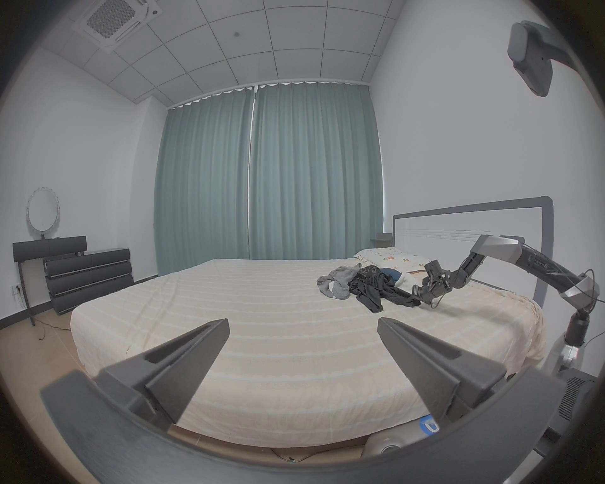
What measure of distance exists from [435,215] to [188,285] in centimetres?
171.2

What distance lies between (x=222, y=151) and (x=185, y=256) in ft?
5.119

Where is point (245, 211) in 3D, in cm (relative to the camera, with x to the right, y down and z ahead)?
(-69.6, -37.1, 196.7)

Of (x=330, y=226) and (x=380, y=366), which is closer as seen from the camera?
(x=380, y=366)

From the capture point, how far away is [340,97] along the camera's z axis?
1.803 metres

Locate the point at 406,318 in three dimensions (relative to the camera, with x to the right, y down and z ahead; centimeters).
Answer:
(36.6, 27.1, 47.9)

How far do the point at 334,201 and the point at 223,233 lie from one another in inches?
57.88

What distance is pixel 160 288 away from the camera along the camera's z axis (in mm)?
707

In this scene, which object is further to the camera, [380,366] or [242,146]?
[242,146]

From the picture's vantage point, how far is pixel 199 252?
202.0cm

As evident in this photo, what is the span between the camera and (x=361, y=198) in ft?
6.341

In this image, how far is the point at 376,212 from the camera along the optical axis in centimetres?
194.1

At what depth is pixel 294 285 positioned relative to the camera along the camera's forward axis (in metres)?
0.886

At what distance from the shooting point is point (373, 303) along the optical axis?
60.3cm

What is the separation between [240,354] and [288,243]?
1656 mm

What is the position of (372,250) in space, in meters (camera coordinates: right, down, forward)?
(0.681, 0.087, 1.490)

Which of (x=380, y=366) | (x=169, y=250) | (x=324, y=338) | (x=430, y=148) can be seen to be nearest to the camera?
(x=380, y=366)

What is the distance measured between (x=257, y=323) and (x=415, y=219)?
1.433 metres

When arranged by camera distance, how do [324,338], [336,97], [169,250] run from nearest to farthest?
[324,338]
[336,97]
[169,250]

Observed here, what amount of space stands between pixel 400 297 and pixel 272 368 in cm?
56.4

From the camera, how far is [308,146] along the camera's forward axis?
6.177ft

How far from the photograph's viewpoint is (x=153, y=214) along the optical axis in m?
1.980

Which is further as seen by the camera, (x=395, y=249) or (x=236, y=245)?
(x=236, y=245)
